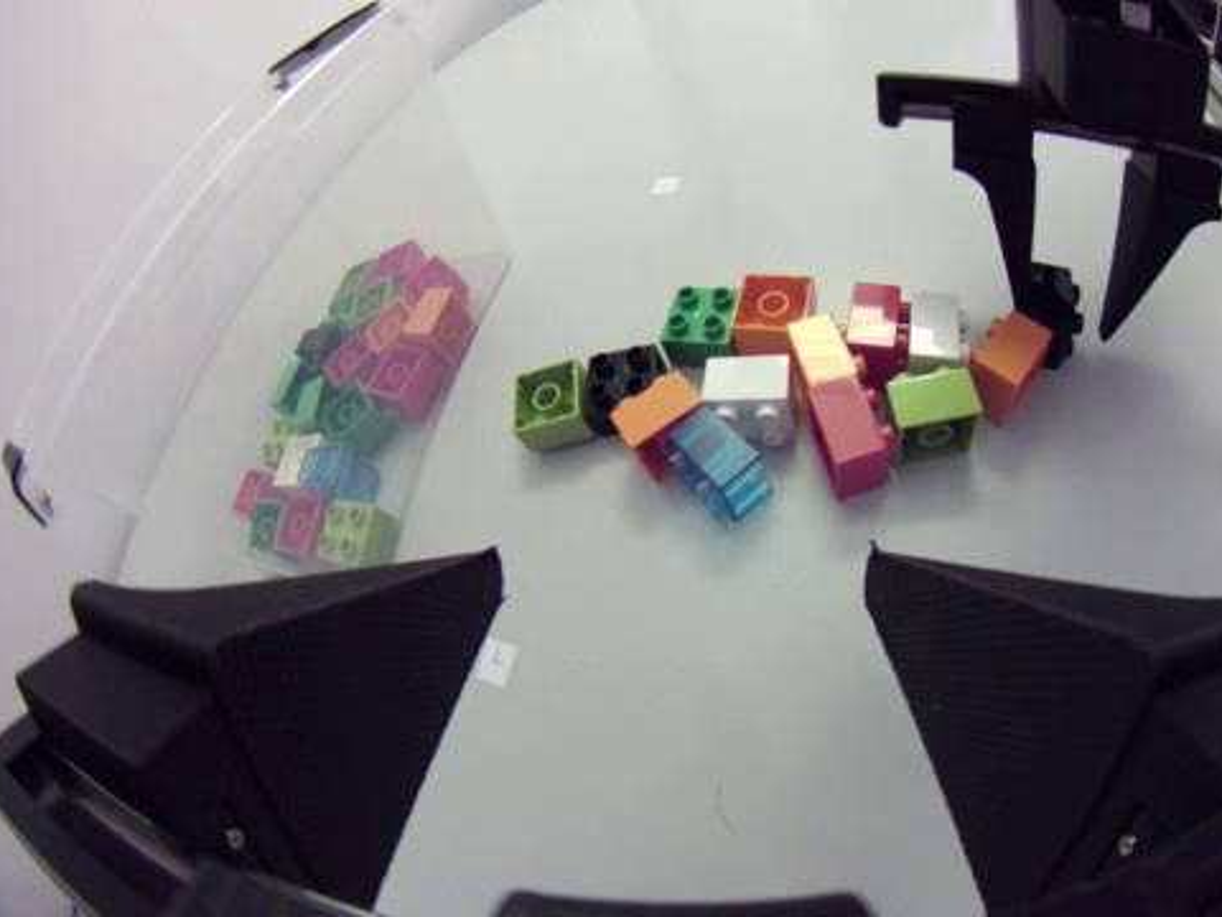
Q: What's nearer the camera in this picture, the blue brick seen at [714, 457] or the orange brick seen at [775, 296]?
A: blue brick
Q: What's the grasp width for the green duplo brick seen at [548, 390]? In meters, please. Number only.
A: 0.032
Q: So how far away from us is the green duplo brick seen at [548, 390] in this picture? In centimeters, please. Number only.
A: 25.1
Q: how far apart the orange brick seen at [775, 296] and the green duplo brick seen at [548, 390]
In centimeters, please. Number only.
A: 10.7
